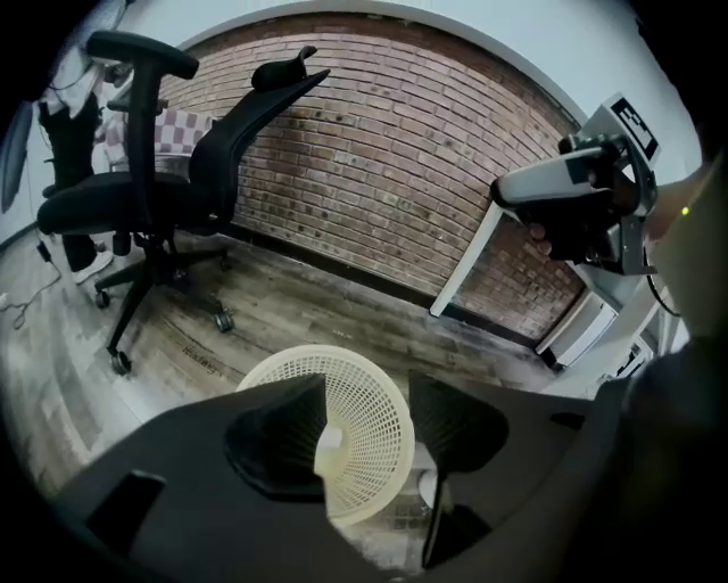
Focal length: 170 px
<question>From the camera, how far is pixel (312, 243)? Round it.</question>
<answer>Approximately 95 centimeters.</answer>
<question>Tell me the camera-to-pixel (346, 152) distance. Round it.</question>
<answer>Somewhere near 68 centimeters.</answer>
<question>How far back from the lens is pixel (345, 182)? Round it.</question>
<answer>The depth is 76 centimeters.</answer>
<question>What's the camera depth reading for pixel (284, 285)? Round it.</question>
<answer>Roughly 80 centimeters from the viewpoint.</answer>
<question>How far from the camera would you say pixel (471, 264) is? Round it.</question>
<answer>About 81 centimeters from the camera.</answer>
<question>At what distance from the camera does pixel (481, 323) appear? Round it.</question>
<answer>Looks like 103 centimeters.</answer>
